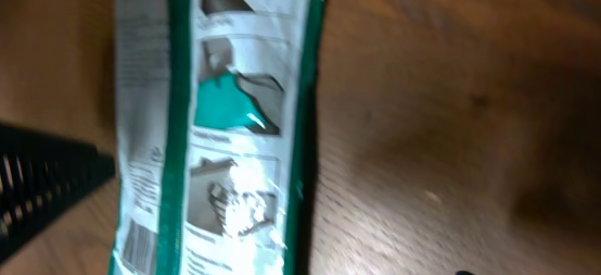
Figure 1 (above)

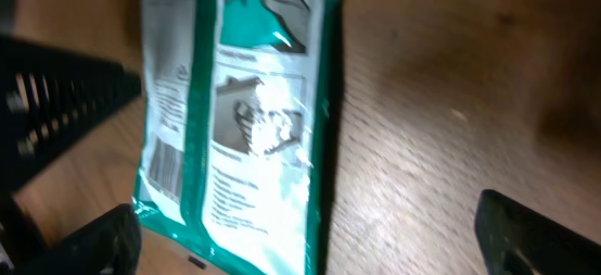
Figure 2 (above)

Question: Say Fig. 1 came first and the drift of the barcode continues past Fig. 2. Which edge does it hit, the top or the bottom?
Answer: the top

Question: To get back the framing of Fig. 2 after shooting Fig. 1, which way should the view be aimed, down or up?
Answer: down

